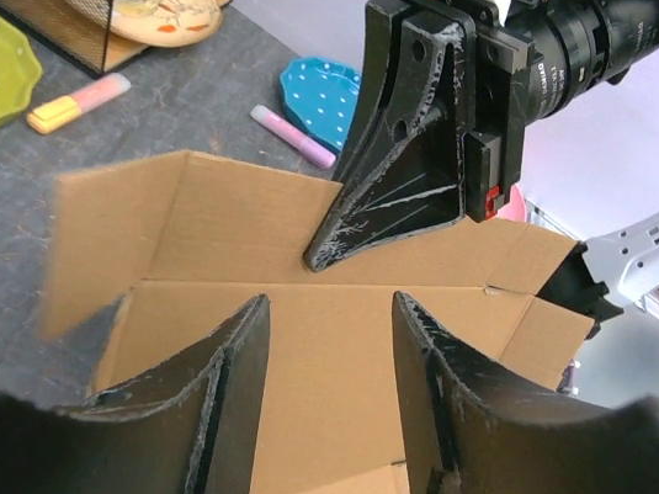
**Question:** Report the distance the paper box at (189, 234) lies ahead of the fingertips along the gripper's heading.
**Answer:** roughly 4.4 centimeters

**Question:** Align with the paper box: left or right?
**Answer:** left

